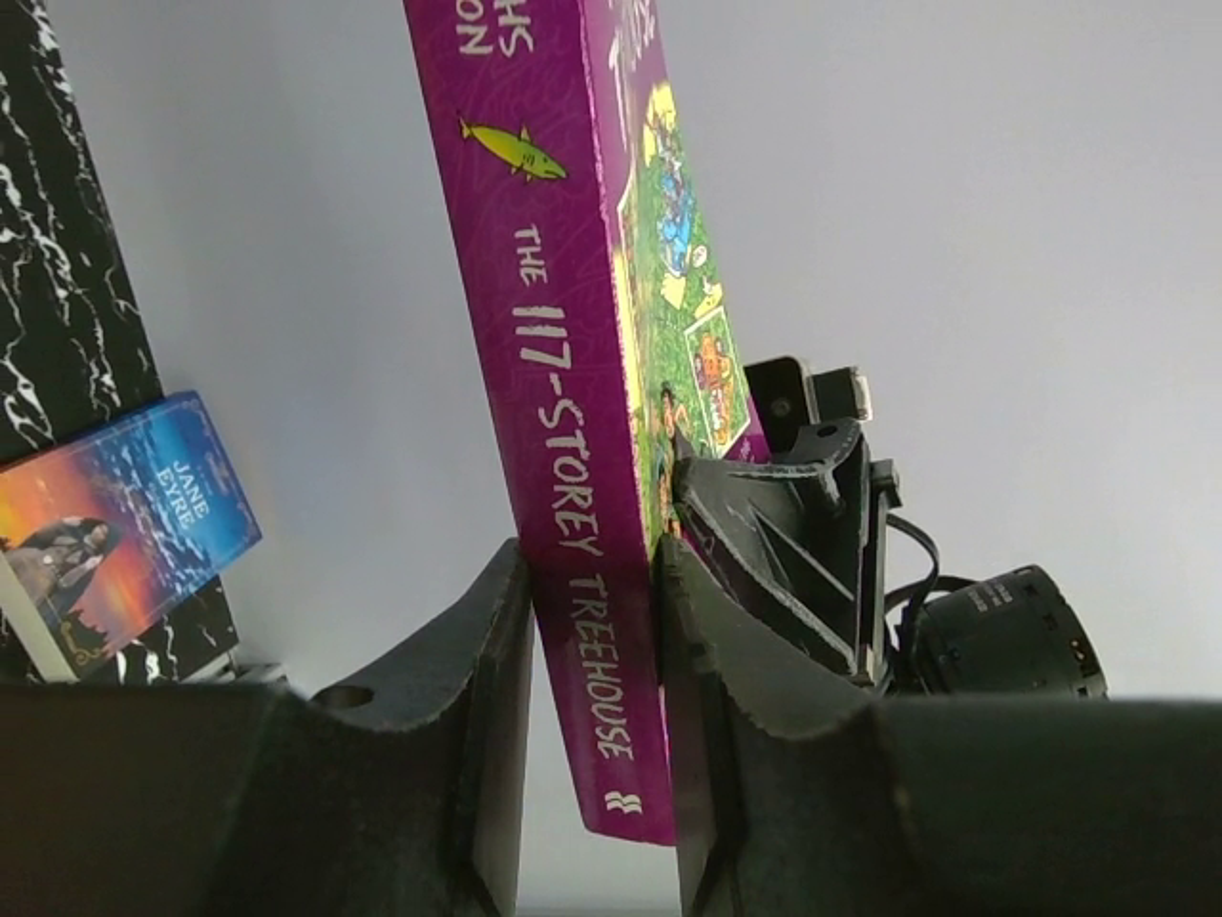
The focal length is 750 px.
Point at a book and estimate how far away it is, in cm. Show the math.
Position in the image: (125, 516)
Edges: (72, 444), (155, 622)
Size in the image = √((155 - 72)² + (622 - 444)²) = 196 px
Physical size ≈ 14.5 cm
Depth = focal length · physical size / size in the image = 750 · 14.5 / 196 = 55.5 cm
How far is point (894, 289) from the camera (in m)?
0.54
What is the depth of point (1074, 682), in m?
0.26
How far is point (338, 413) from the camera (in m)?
0.65
